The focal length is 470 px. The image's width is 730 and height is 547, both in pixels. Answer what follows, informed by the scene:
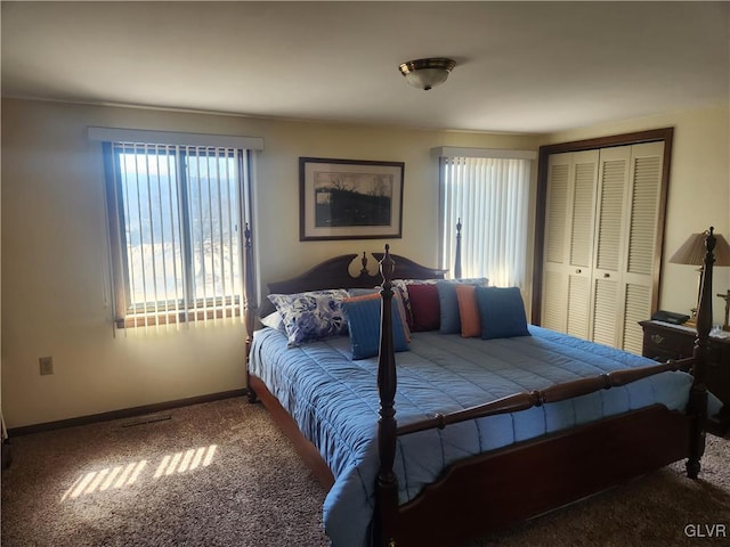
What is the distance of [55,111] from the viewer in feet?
9.80

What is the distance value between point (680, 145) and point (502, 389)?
8.16 feet

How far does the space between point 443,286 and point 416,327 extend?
370mm

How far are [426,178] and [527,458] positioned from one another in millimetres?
2726

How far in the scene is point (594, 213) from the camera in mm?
4121

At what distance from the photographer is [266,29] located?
1803 mm

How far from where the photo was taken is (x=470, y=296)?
3305mm

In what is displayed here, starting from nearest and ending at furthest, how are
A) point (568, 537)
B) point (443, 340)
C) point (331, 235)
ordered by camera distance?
point (568, 537) < point (443, 340) < point (331, 235)

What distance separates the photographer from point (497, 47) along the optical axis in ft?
6.62

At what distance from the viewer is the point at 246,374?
3.65 m

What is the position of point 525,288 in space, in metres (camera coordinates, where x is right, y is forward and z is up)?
(1.61, 4.72, -0.15)

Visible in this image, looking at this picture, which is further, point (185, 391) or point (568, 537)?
point (185, 391)

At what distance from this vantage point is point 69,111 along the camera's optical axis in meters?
3.02

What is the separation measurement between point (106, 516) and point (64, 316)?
1.45m

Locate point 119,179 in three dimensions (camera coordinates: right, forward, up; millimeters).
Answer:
(-1655, 3168, 633)

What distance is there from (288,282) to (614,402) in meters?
2.37

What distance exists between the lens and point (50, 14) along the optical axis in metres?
1.64

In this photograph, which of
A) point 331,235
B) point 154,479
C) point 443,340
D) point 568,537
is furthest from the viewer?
point 331,235

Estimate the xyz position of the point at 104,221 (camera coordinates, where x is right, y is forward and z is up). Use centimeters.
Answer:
(-175, 316, 35)

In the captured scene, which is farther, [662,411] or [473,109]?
[473,109]

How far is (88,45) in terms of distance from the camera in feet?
6.42

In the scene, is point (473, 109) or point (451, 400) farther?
point (473, 109)

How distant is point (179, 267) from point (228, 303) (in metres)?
0.46
